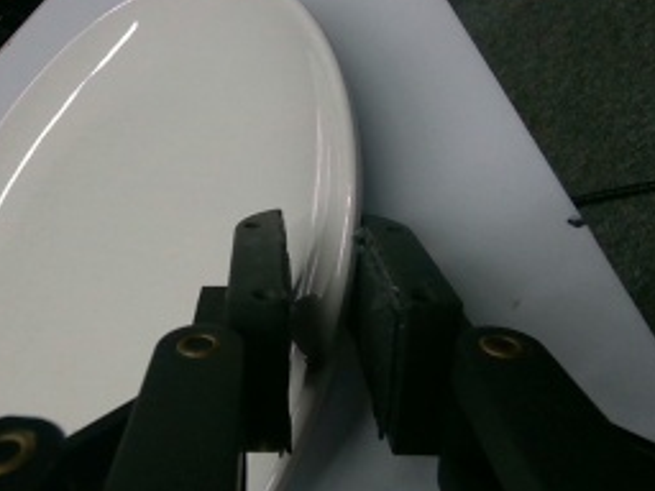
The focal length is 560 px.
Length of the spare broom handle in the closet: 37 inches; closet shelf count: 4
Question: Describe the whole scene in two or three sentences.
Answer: A shiny white plate lies on a flat, pale surface, with light reflecting off it at the upper left. Two black gripper fingers reach in from the bottom, one on each side of the plate's rim. Dark, carpet-like flooring can be seen beyond the edge of the surface on the right.

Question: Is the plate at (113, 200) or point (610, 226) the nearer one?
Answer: The plate at (113, 200).

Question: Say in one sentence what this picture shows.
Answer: A black two-fingered gripper has its fingers on either side of the rim of a white plate on a pale surface.

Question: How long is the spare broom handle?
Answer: The spare broom handle is 37 inches long.

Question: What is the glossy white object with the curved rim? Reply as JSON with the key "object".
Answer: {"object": "plate"}

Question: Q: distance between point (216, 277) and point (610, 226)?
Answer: 777mm.

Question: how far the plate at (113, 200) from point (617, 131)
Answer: 825mm.

